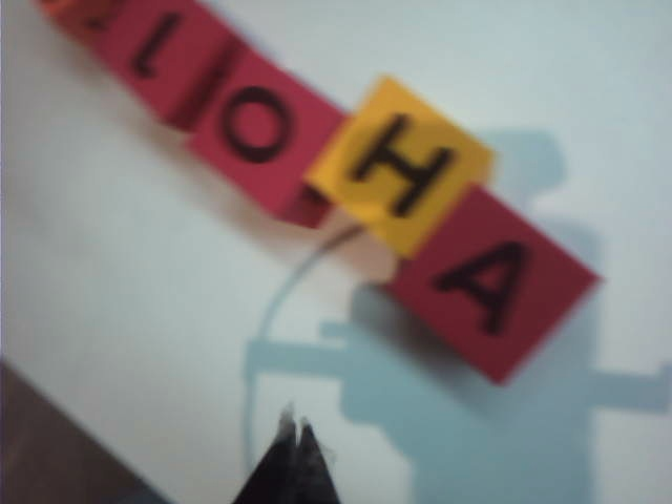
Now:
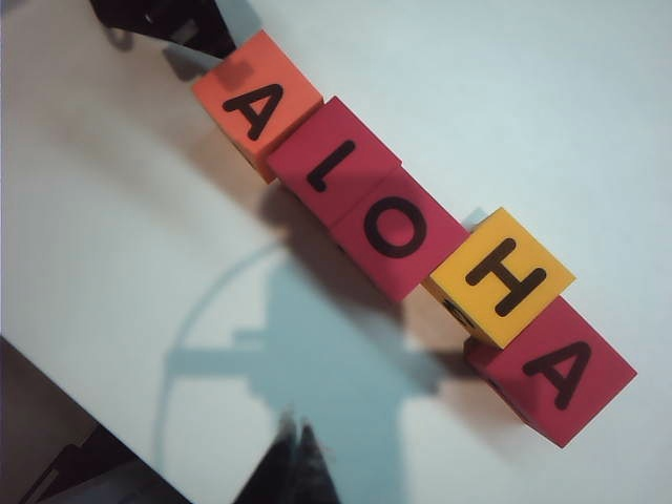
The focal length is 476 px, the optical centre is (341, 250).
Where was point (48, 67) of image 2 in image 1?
out of view
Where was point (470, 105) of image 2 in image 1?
out of view
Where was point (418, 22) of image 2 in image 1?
out of view
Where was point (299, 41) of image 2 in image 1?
out of view
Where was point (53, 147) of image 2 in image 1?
out of view
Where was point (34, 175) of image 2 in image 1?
out of view
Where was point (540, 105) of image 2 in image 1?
out of view
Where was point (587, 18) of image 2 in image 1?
out of view
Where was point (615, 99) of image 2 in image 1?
out of view
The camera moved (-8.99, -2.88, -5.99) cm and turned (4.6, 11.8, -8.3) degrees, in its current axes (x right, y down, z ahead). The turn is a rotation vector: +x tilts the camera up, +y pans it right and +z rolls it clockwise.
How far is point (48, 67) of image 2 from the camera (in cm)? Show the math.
Same point in image 1: out of view, so can't triangulate
Depth by eye ≈ 31.1 cm
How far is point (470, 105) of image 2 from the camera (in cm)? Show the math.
Same point in image 1: out of view, so can't triangulate
Depth by eye ≈ 29.5 cm
